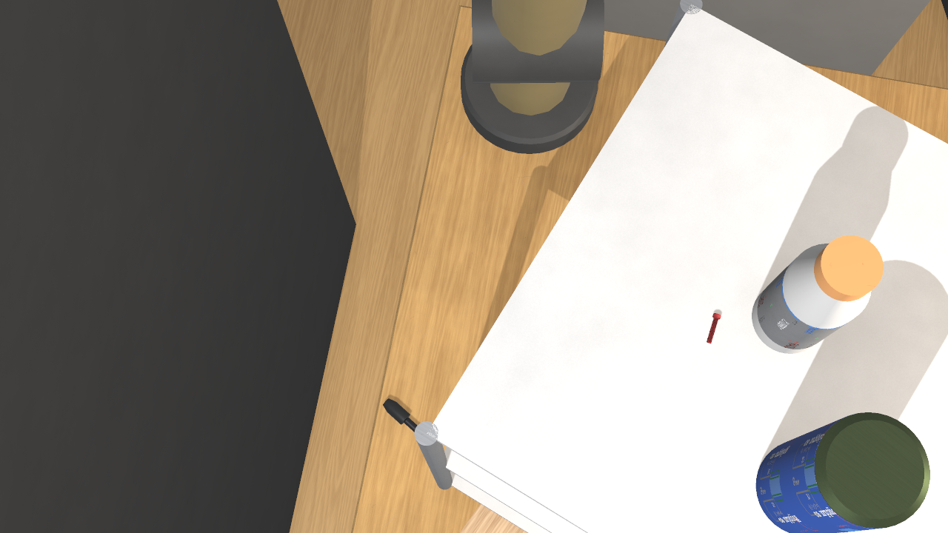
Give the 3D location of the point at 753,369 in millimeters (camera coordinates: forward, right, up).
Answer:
(718, 160, -59)

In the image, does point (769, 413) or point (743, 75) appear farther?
point (743, 75)

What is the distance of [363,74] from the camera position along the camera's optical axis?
7.180ft

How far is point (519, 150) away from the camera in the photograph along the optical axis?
1150mm

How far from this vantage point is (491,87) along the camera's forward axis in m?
1.14

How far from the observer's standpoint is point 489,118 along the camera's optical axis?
3.716ft

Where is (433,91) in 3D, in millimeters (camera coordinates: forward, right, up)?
(2180, -70, 305)

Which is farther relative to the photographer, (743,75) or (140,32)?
(140,32)

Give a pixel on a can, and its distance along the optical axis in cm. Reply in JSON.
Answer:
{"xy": [845, 477], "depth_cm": 57.1}

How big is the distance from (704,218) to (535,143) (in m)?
0.41

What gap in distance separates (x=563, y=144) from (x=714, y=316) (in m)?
0.46

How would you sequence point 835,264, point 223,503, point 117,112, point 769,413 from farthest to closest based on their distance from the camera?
point 223,503, point 117,112, point 769,413, point 835,264

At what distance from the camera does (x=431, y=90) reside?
218.1cm

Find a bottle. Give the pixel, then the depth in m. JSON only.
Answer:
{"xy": [817, 294], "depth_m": 0.619}

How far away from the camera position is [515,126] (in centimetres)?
113.0

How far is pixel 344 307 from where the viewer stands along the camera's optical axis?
6.856 ft

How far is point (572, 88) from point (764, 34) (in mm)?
603

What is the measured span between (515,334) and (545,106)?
43.7cm

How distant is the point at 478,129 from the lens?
3.791 feet
